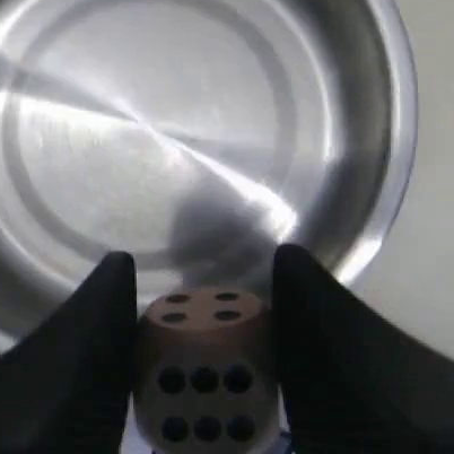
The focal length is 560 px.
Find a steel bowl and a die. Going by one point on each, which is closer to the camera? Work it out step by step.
Steel bowl: pixel (179, 89), depth ~ 22.0 cm
Die: pixel (207, 386), depth ~ 9.9 cm
Depths: 9.9 < 22.0
Closer: die
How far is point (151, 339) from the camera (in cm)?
8.0
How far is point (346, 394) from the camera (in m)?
0.062
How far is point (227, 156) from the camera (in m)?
0.217
